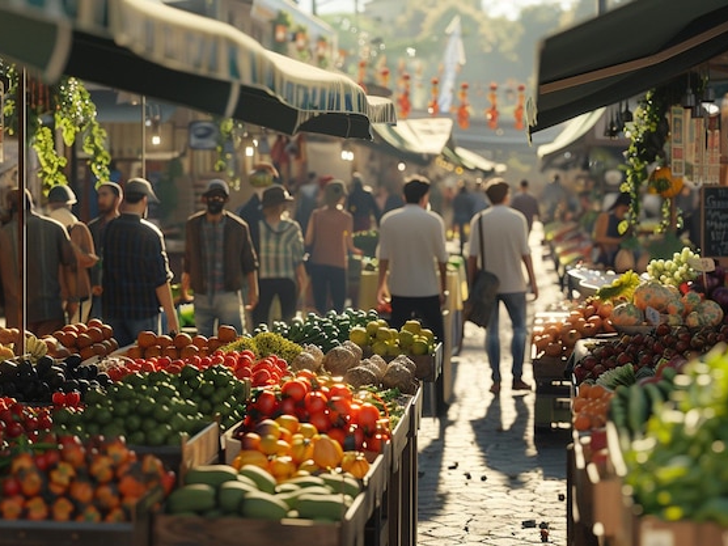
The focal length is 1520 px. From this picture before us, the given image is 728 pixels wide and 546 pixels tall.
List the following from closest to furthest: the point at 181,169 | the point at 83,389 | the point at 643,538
the point at 643,538
the point at 83,389
the point at 181,169

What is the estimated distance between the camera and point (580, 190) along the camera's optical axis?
110ft

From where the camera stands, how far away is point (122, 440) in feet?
18.4

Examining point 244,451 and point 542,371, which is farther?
point 542,371

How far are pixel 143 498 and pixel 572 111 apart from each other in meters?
5.57

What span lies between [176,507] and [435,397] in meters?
9.05

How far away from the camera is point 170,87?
5.88 metres

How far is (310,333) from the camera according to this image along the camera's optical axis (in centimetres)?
1056

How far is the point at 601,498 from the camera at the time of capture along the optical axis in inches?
187

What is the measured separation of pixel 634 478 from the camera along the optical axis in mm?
4310

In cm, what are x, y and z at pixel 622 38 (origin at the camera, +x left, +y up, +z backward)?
(-125, 114, -736)

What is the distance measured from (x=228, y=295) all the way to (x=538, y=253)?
36.8 m

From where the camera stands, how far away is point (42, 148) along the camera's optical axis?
12124 mm

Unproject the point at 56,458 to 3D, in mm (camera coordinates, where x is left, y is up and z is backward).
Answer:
(1092, -661, -5412)

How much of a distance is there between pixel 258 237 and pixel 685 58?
7718 mm

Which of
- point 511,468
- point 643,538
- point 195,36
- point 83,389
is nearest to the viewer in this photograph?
point 643,538

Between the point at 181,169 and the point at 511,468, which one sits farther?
the point at 181,169

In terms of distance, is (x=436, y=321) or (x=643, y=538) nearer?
(x=643, y=538)

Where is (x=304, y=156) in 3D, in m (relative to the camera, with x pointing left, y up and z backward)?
(1.15, 2.25, -29.29)

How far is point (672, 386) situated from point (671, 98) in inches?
334

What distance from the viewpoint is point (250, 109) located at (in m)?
8.03

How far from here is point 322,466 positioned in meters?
6.30

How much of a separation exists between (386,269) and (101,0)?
32.0ft
